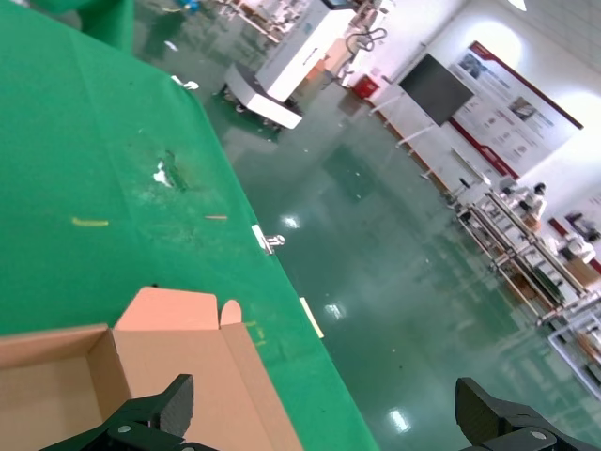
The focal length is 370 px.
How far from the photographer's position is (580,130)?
5299 mm

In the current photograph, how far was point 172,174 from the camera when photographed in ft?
2.235

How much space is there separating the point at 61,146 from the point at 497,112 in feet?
21.807

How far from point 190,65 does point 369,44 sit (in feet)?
5.037

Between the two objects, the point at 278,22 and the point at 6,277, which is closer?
the point at 6,277

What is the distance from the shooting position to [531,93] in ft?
18.559

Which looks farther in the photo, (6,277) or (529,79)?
(529,79)

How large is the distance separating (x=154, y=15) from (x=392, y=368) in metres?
3.598

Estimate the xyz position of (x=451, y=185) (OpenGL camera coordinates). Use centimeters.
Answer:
(254.1, 72.5, -627.2)

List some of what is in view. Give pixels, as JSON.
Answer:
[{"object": "lid", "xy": [179, 367]}]

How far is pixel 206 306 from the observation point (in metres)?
0.486

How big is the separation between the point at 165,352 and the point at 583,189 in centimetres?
640.3

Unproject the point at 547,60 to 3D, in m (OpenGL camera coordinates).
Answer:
(3.736, 2.558, -5.557)

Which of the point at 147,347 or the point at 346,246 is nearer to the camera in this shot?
the point at 147,347

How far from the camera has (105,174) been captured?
0.564 m

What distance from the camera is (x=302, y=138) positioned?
3895 millimetres

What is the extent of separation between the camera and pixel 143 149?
2.192ft

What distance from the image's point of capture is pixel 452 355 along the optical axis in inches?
106.93
